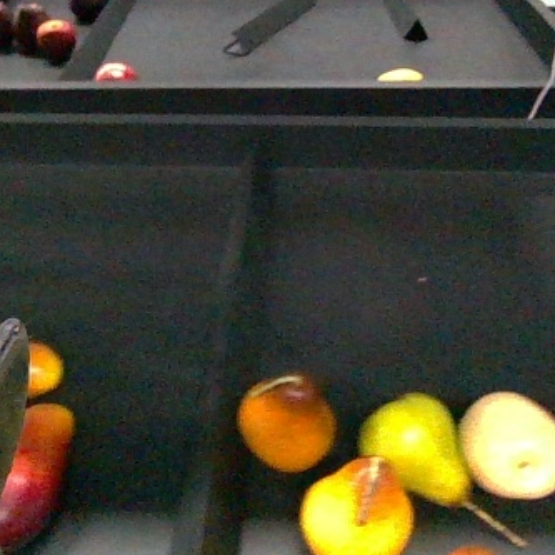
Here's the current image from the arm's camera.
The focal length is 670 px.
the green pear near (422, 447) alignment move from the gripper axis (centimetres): 12 right; 34 down
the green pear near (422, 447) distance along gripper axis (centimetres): 26
